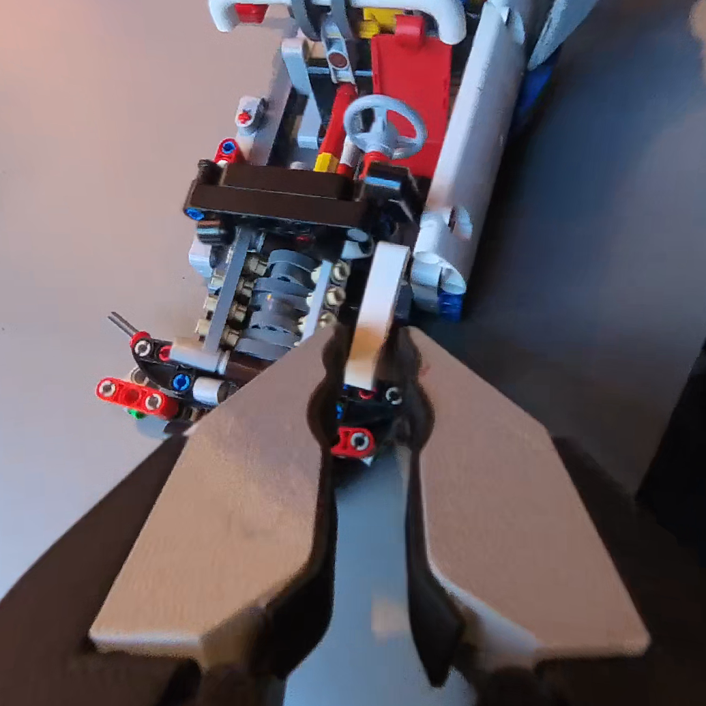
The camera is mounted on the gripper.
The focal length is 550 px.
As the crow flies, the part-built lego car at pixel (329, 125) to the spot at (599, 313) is eleven centimetres.
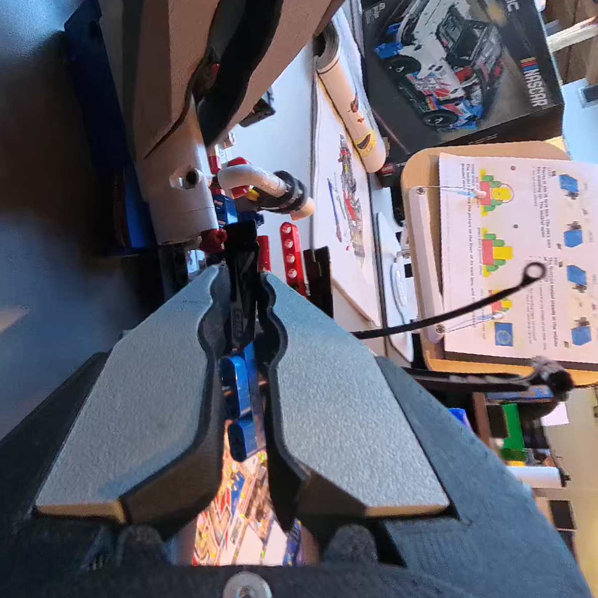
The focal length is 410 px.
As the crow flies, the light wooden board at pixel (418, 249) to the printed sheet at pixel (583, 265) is twenty-two centimetres.
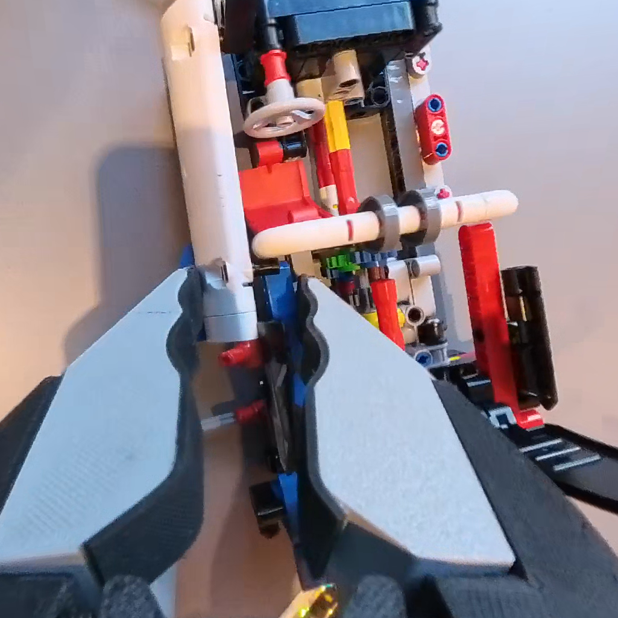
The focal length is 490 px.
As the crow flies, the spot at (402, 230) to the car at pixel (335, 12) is seven centimetres.
